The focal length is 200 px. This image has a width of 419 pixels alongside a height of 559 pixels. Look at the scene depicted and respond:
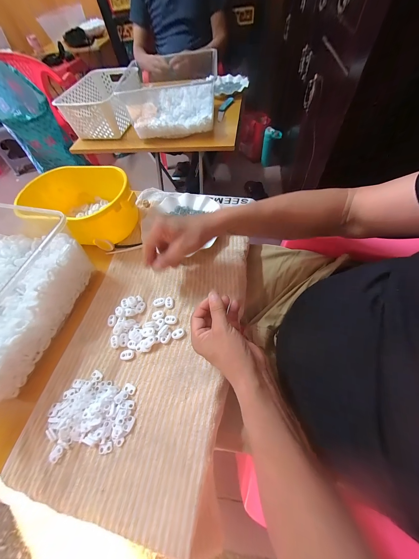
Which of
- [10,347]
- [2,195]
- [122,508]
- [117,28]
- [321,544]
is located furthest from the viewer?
[2,195]

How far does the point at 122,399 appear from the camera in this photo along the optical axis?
30.0 cm

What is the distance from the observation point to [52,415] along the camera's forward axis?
0.301m

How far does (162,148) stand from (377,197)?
0.648m

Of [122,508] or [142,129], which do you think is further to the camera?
[142,129]

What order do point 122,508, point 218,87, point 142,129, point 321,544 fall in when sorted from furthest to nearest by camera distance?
point 218,87, point 142,129, point 122,508, point 321,544

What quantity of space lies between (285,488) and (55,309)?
0.403 meters

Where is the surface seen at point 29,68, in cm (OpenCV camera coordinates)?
(-91.4, -107.3, 101.4)

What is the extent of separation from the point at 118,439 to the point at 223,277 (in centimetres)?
30.0

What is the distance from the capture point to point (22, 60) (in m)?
0.974

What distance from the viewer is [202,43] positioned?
3.644 ft

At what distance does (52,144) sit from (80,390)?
127.5 cm

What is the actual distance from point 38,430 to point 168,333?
0.232 m

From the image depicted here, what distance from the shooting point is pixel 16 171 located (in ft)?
5.431

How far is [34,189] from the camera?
462 millimetres

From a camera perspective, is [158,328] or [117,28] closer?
[158,328]

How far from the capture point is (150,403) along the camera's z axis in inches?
11.84

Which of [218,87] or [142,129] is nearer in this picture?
[142,129]

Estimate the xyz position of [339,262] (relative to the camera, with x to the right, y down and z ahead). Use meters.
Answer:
(0.264, -0.035, 0.406)

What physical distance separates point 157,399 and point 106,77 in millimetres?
1131

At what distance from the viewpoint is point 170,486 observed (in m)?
0.254

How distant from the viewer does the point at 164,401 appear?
0.983ft

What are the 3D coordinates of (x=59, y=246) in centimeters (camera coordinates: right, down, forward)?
(-25.9, -5.7, 34.4)
